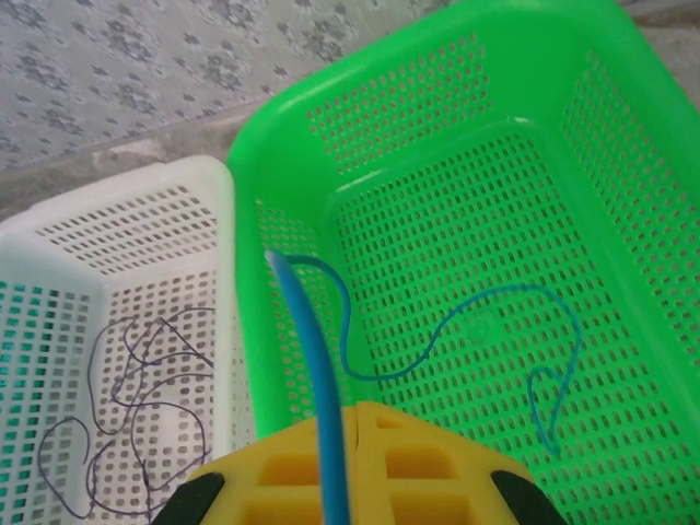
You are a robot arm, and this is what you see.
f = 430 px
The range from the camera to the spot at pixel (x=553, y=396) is 27 centimetres.
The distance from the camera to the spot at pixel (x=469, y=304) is 31 centimetres.
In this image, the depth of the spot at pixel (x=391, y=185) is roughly 36 centimetres.
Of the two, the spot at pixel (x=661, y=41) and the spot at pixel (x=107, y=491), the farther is the spot at pixel (x=107, y=491).
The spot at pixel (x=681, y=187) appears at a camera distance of 21 centimetres.
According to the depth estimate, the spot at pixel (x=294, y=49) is 41 centimetres from the camera.
